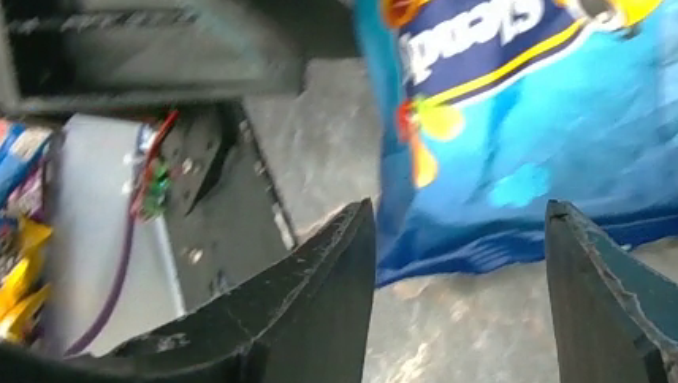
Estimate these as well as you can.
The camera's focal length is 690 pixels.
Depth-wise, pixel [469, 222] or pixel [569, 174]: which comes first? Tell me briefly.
Out of pixel [469, 222] and pixel [569, 174], closest to the camera is pixel [569, 174].
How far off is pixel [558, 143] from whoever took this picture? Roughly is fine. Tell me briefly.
From the viewpoint of this photo, pixel [558, 143] is 169 mm away.
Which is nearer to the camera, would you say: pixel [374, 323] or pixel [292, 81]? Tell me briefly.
Between pixel [292, 81] and pixel [374, 323], the nearer to the camera turns out to be pixel [292, 81].
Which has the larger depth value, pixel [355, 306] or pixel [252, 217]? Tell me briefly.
Between pixel [252, 217] and pixel [355, 306], the one that lies farther from the camera is pixel [252, 217].
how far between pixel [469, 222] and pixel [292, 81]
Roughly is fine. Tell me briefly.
Pixel [292, 81] lies at a distance from pixel [469, 222] of about 66 mm.
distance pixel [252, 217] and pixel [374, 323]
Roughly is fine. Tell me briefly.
The estimated distance from pixel [374, 323] to pixel [252, 217] is 124 mm.
